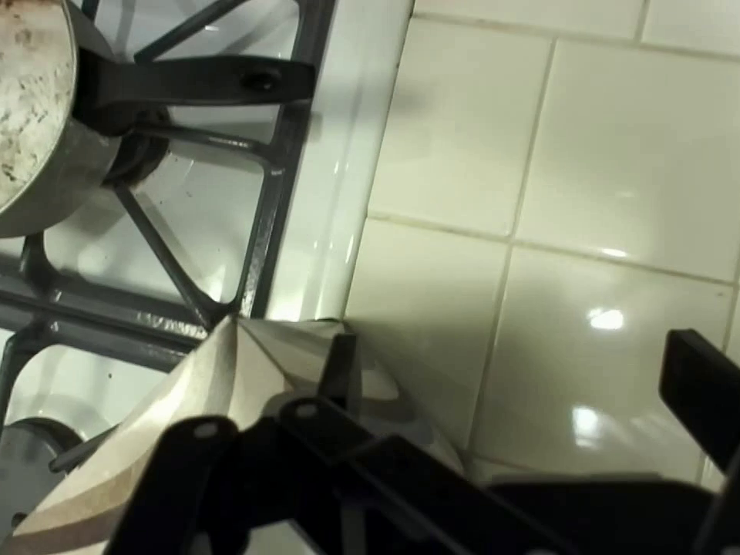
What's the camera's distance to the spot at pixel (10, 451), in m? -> Roughly 0.357 meters.
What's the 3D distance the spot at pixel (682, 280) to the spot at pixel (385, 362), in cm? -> Looks like 15.7 centimeters.
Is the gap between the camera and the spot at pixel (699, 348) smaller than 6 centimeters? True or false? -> false
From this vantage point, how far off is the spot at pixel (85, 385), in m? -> The depth is 0.376 meters.
